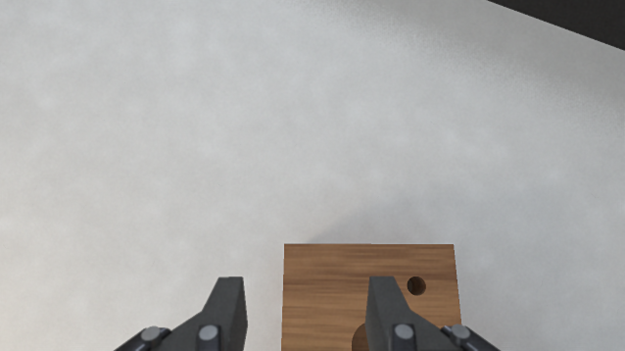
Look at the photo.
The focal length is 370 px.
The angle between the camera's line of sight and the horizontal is 73 degrees.
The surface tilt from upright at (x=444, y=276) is 90 degrees.
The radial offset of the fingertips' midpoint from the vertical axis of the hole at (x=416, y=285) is 0.070 metres.
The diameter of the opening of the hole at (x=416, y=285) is 0.014 metres.
